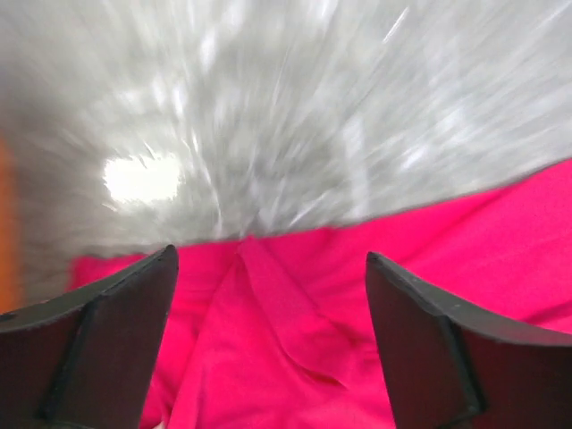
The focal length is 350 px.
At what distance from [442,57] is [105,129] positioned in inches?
11.54

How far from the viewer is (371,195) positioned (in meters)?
0.311

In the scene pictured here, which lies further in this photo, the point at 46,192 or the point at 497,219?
the point at 497,219

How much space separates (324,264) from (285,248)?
3.7cm

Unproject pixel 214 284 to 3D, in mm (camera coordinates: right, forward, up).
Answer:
(-55, 273, -53)

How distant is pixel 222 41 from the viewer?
0.268m

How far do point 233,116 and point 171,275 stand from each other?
6.64 inches

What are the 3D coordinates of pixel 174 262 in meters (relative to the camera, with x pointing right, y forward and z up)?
(-0.046, 0.147, -0.019)

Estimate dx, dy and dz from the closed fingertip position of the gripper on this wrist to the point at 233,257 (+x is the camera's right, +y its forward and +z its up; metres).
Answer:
(-0.034, 0.128, -0.015)

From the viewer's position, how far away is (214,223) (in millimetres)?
280

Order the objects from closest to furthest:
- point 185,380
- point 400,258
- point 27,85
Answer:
point 27,85, point 185,380, point 400,258

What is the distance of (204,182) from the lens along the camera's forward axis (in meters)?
0.275

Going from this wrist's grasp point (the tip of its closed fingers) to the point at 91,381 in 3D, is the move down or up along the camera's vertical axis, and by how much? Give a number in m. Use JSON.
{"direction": "down", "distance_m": 0.023}

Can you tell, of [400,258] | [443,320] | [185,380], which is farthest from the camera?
[400,258]

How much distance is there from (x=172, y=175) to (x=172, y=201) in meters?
0.020

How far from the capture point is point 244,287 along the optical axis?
28.0cm

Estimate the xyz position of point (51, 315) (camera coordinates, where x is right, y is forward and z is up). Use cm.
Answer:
(-5.3, 7.8, -2.2)

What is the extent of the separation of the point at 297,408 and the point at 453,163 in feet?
0.870

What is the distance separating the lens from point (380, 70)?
0.302 metres

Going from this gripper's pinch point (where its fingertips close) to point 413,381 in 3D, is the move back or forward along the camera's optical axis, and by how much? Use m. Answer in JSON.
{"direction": "back", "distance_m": 0.054}

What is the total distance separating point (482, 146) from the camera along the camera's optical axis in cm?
33.5

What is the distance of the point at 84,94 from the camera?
0.249 metres

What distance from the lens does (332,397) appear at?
1.020ft

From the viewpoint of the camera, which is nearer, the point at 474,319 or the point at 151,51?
the point at 474,319

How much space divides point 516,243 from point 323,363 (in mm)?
224

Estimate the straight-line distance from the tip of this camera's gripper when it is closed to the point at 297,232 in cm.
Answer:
14.4

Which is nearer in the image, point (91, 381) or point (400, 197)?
point (91, 381)
